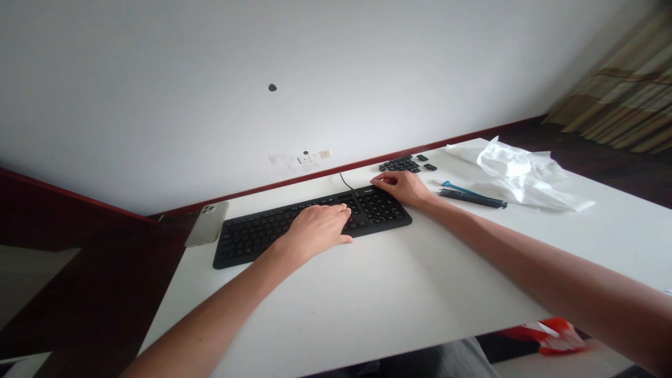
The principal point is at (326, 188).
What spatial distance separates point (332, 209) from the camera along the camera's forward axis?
0.909 feet

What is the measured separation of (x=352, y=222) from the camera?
1.115 ft

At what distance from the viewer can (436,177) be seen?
405mm

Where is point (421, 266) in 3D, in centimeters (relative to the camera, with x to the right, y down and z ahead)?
(15.6, 17.1, 26.8)

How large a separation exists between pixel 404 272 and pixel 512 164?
15.93 inches

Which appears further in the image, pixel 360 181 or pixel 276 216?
pixel 360 181

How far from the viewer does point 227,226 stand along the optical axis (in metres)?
0.402

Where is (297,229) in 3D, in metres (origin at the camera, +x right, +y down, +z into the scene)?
(-0.043, 0.079, 0.237)

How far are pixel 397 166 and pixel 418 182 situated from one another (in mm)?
148

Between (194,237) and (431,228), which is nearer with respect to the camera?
(431,228)

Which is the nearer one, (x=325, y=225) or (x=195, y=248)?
(x=325, y=225)

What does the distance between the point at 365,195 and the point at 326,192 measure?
0.103 m

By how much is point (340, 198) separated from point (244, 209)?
265 mm

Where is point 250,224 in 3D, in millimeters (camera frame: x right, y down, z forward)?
(-185, 115, 391)

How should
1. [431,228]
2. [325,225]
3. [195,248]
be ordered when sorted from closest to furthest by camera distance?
1. [325,225]
2. [431,228]
3. [195,248]

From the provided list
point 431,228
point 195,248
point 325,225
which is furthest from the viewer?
point 195,248

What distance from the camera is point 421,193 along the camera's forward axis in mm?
318

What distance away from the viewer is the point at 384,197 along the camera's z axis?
0.381 m

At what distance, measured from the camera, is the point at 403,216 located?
33.8cm

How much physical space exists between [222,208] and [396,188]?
1.578 feet

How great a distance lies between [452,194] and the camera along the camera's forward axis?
0.351m

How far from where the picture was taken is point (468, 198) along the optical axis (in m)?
0.333

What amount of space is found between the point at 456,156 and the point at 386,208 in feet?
0.965
